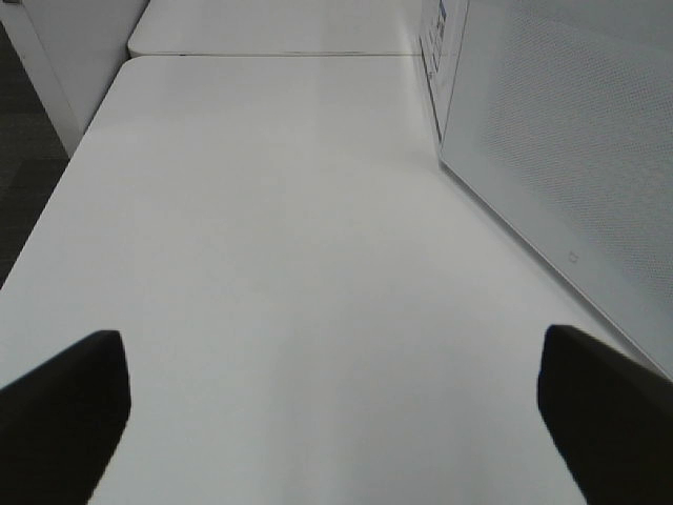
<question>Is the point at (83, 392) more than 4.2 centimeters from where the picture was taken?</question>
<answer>Yes</answer>
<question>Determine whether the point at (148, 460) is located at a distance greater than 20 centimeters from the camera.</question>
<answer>Yes</answer>
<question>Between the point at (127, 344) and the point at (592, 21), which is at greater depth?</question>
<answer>The point at (127, 344)</answer>
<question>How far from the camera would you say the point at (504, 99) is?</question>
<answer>41.7 centimeters</answer>
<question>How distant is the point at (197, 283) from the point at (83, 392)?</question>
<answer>33.4 centimeters</answer>
